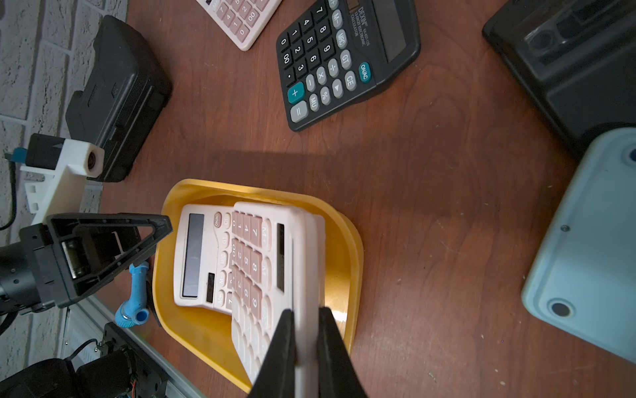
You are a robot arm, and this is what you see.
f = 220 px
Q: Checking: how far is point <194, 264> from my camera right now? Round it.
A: about 11 inches
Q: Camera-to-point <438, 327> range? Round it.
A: about 7 inches
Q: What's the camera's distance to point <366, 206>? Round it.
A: about 9 inches
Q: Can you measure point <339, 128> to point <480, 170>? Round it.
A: about 5 inches
